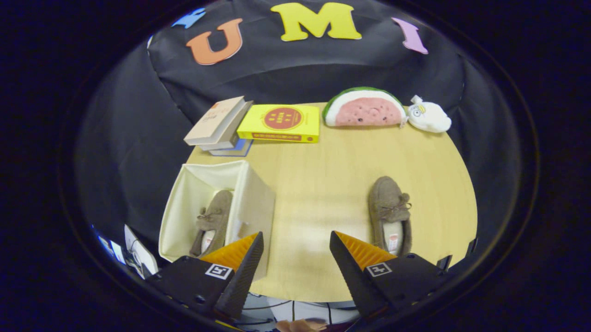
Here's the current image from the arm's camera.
In this image, the depth of the tabletop at (x=323, y=184) is roughly 14.8 inches.
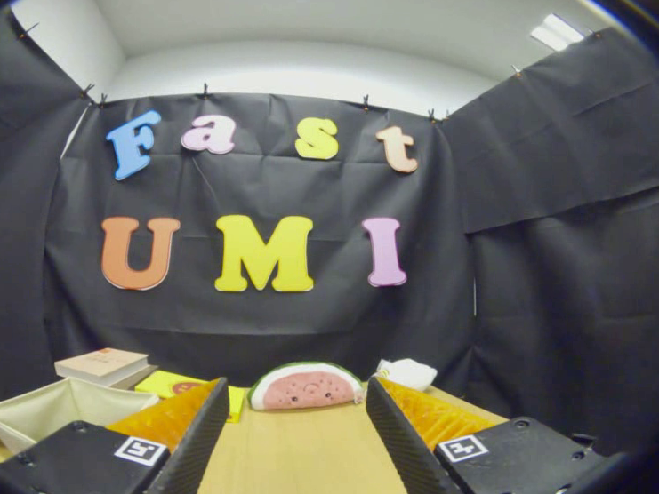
In this image, the depth of the spot at pixel (x=120, y=321) is roughly 32.4 inches.
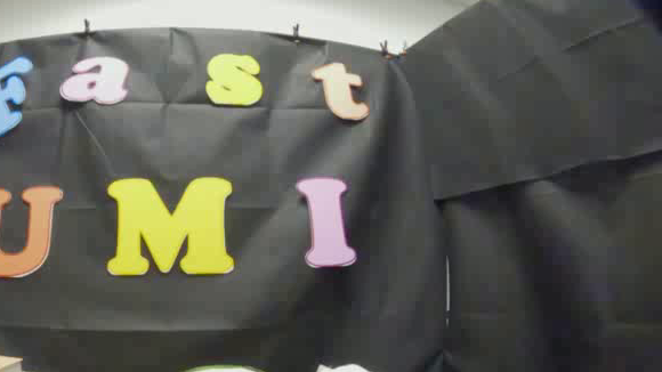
In this image, the depth of the spot at pixel (x=224, y=334) is roughly 34.7 inches.
